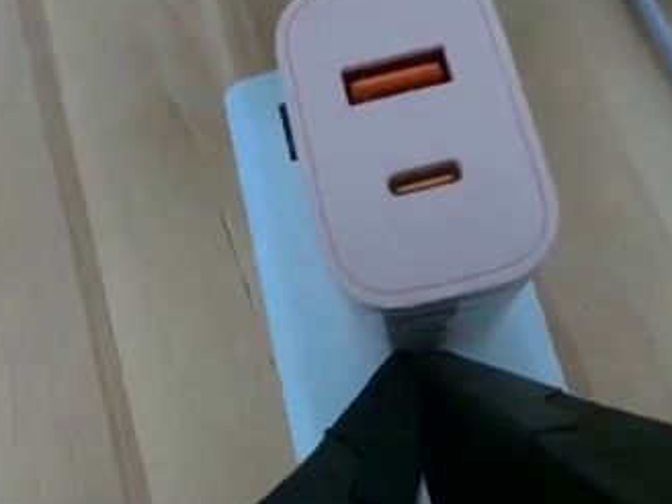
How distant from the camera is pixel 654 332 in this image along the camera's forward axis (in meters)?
0.143

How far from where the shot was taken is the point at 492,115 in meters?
0.074

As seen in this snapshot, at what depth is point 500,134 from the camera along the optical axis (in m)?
0.074

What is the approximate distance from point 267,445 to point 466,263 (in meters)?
0.092

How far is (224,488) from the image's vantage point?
0.477 ft

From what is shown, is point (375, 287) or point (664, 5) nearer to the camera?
point (375, 287)

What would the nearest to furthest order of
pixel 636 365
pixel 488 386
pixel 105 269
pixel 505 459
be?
pixel 505 459 < pixel 488 386 < pixel 636 365 < pixel 105 269

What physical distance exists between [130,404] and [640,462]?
0.127m

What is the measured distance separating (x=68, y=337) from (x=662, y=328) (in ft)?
0.453

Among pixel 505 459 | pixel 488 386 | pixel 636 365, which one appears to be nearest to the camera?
pixel 505 459

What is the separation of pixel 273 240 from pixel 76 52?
0.122 metres

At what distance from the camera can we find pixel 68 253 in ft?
0.562

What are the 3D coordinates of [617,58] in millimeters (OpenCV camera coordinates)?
(71, -48, 165)

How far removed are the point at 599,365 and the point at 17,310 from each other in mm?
140

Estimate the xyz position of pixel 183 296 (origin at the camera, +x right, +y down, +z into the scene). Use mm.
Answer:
(-37, 11, 162)

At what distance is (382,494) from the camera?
0.060m

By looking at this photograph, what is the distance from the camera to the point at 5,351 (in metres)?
0.164

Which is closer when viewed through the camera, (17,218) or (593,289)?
(593,289)

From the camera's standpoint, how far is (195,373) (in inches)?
6.10

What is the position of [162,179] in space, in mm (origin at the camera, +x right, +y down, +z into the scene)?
(-45, -19, 176)

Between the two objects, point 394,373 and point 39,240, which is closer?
point 394,373

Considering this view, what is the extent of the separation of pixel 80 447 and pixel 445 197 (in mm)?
119

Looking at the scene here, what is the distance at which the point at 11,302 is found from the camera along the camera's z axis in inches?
6.64
